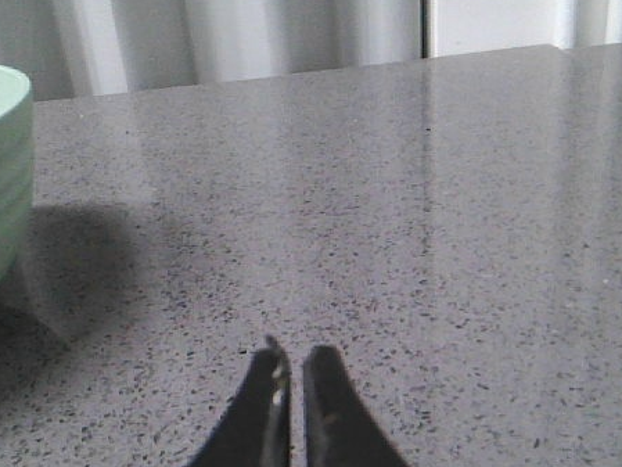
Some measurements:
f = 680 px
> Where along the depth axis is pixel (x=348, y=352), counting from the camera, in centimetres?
25.8
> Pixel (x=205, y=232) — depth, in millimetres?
358
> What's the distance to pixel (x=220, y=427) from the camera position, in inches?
3.5
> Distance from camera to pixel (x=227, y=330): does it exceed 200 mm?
Yes
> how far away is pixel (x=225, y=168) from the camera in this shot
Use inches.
17.3
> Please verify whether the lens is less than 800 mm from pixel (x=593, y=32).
Yes
